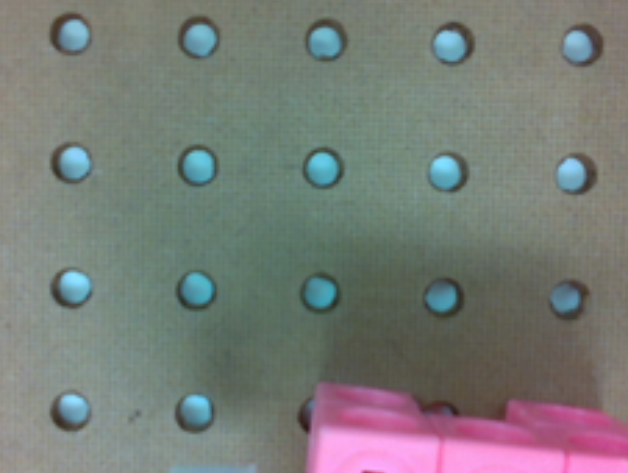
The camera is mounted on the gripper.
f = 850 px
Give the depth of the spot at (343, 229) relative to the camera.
17.1 cm
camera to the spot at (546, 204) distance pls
17.2 cm
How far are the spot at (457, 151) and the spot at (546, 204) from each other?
2.1 cm
